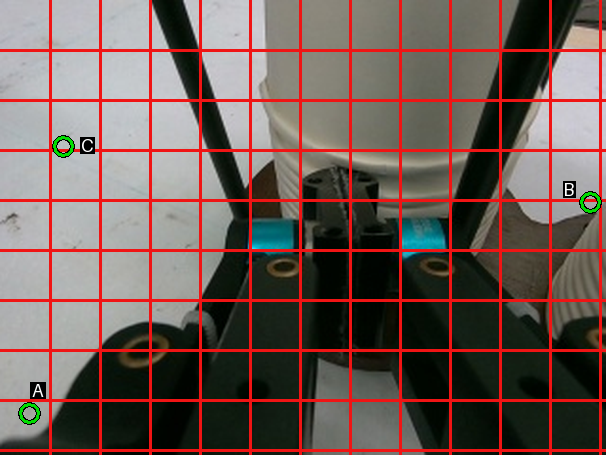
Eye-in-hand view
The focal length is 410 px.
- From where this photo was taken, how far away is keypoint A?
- Keypoint A sits about 5.0 inches away.
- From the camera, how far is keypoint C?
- Depth: 8.4 inches.
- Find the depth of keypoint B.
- 6.5 inches, roughly.
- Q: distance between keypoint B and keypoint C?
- ~9.8 inches
